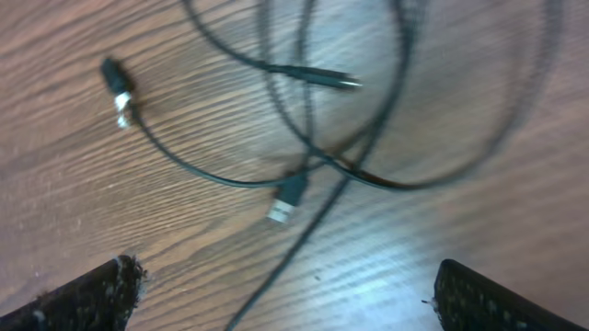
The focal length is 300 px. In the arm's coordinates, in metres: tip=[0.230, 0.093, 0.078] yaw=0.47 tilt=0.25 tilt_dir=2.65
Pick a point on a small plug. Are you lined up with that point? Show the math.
Small plug: pixel (287, 200)
Going straight down, the gripper lands at: (314, 187)
Error right in the picture ≈ -0.016 m
Error up in the picture ≈ -0.007 m
Picture right, in the arm's axes = (cos(yaw), sin(yaw)) = (cos(0.47), sin(0.47)) = (0.892, 0.453)
Picture up, in the arm's axes = (-sin(yaw), cos(yaw)) = (-0.453, 0.892)
Move = error right × picture right + error up × picture up = -0.016 × (0.892, 0.453) + (-0.007) × (-0.453, 0.892) = (-0.011, -0.013) m
Goal = tip + move = (0.230, 0.093) + (-0.011, -0.013) = (0.219, 0.080) m
Length of the move = √((-0.011)² + (-0.013)²) = 0.017 m
Lined up (within 0.02 m)? 0.017 < 0.02, so yes
